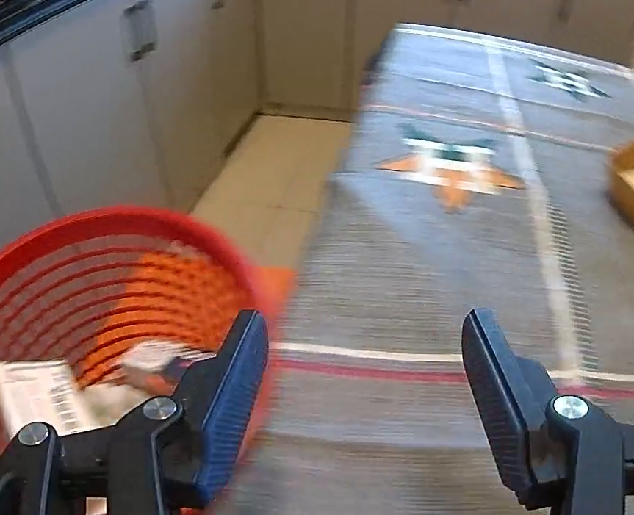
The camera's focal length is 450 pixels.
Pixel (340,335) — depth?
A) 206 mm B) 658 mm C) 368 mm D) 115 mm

A) 206 mm

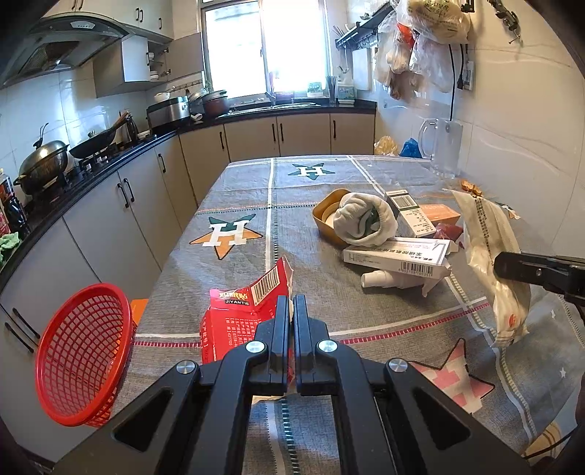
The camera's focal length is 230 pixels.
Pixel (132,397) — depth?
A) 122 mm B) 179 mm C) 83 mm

A) 122 mm

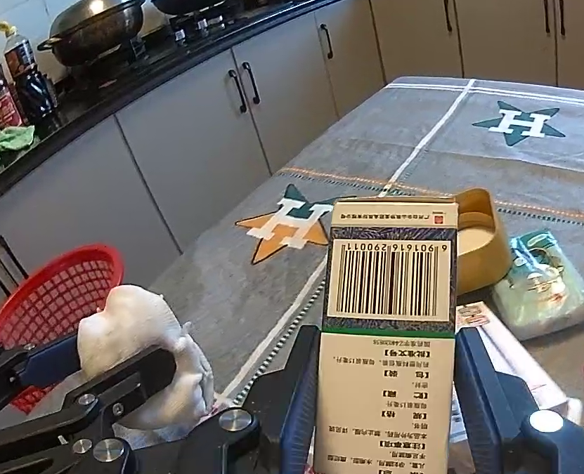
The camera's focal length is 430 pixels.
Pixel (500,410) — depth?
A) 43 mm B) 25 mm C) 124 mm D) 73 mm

D) 73 mm

